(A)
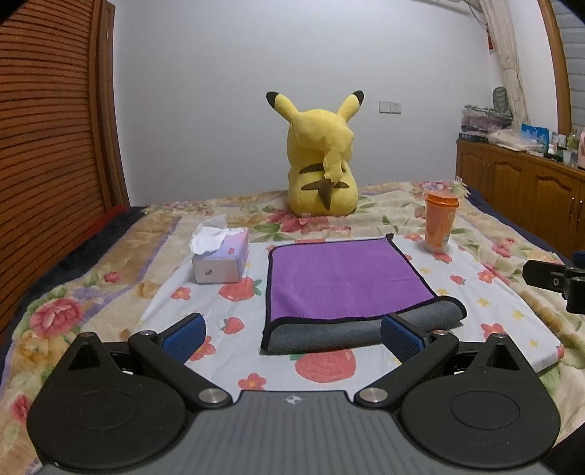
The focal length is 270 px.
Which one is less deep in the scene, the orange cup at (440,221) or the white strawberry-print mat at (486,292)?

the white strawberry-print mat

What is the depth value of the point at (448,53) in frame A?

141.6 cm

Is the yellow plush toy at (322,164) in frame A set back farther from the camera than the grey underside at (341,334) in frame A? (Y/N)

Y

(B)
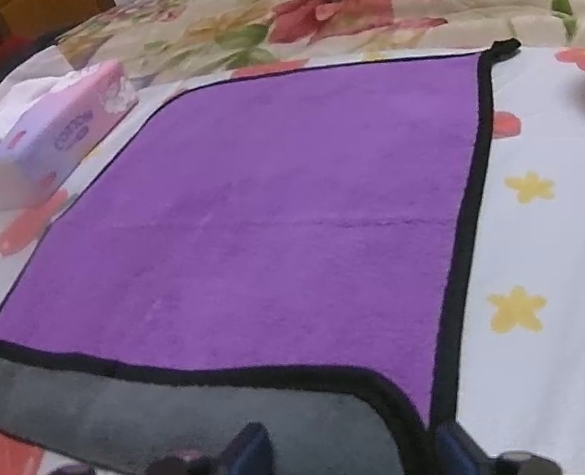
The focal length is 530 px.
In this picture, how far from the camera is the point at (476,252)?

22.7 cm

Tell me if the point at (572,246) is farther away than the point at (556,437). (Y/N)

Y

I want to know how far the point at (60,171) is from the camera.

43.2 cm

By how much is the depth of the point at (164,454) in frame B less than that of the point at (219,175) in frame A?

160.9 cm

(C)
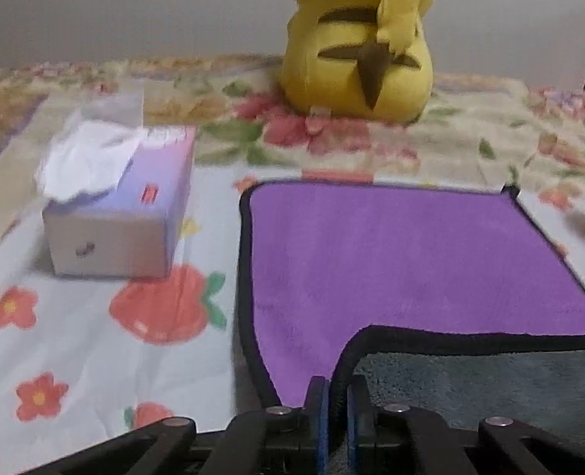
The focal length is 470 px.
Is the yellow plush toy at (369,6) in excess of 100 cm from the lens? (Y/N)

N

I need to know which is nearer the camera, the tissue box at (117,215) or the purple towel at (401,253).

the tissue box

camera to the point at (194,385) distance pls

25.0 cm

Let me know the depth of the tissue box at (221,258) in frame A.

48.9 cm

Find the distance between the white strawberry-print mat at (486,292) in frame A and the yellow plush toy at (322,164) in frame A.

60.6 cm

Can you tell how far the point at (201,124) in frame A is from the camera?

162.3 cm

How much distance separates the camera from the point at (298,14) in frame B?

59.6 cm

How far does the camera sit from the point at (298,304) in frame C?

30.9 cm

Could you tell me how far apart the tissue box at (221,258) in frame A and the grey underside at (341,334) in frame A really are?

26.2 cm

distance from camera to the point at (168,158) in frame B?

38.4 cm

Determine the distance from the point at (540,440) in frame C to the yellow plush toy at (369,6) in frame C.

65.4 cm

